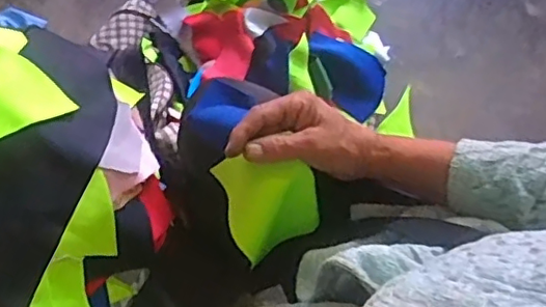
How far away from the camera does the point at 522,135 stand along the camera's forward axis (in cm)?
110.6

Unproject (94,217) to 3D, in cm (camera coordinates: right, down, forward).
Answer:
(-15.1, 5.4, 51.9)

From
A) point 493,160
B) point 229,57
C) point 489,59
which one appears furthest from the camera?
point 489,59

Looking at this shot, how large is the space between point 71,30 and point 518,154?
832 mm

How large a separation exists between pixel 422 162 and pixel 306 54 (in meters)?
0.489

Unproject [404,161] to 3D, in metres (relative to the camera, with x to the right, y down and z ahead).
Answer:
(0.104, 0.005, 0.527)

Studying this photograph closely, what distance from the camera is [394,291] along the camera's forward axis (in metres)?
0.368

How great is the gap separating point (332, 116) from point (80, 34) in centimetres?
71.1

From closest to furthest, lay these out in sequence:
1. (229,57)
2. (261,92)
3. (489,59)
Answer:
(261,92) < (229,57) < (489,59)

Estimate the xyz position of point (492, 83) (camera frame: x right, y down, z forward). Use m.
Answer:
(0.373, -0.123, 1.143)

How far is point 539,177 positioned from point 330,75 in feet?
1.810

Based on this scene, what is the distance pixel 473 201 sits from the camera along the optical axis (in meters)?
0.523

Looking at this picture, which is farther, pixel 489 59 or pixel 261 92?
pixel 489 59

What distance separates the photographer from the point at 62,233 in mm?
504

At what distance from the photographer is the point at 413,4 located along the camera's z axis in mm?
1186

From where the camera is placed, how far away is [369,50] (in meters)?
1.091

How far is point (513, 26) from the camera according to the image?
1.198 meters

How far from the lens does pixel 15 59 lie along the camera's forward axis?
532 mm

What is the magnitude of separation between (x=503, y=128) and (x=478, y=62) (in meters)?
0.130

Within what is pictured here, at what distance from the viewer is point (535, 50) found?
3.893ft

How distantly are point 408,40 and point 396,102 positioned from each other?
125 millimetres

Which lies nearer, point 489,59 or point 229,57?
point 229,57

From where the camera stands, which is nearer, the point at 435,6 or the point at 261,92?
the point at 261,92
